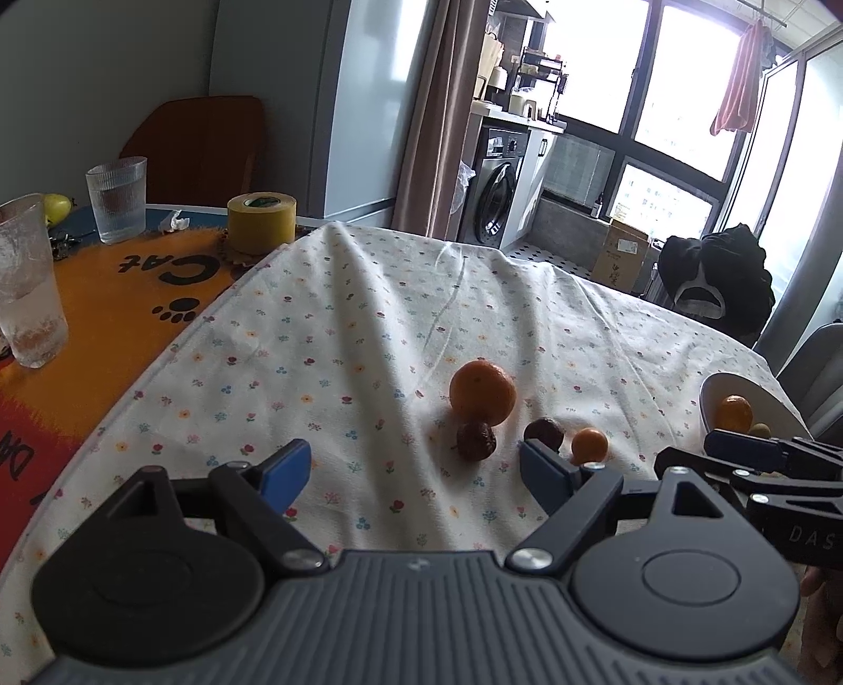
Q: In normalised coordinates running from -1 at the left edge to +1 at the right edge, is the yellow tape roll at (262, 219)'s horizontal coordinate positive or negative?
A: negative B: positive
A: A
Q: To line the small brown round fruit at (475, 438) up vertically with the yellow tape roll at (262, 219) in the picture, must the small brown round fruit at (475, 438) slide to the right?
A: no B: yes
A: A
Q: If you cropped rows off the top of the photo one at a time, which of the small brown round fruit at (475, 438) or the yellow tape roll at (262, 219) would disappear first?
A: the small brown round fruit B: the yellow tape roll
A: B
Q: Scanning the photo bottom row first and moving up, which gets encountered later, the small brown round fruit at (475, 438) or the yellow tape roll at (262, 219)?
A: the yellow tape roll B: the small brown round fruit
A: A
